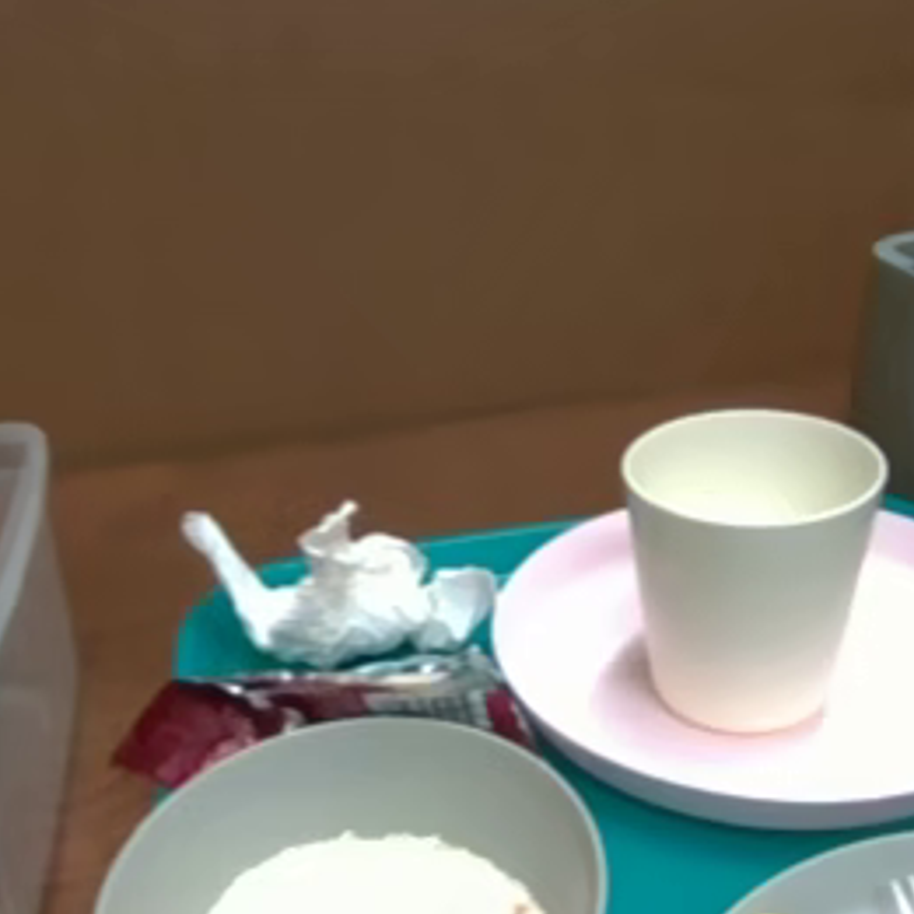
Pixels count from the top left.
| estimated depth of the cup (cm) | 36.7 |
| width of the cup (cm) | 6.2 |
| longest extent of the cup (cm) | 10.1 |
